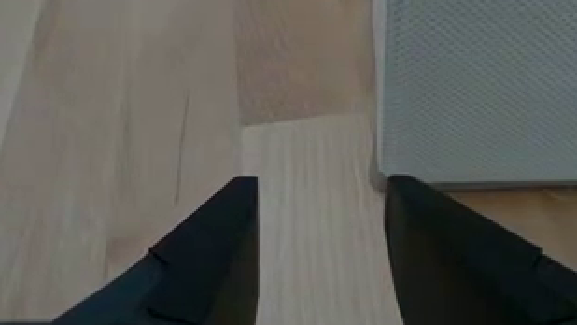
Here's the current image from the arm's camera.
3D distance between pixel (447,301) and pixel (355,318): 0.089 m.
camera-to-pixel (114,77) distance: 0.226 m.
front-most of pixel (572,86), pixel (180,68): Pixel (572,86).
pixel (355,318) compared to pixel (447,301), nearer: Pixel (447,301).
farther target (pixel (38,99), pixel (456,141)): Pixel (38,99).
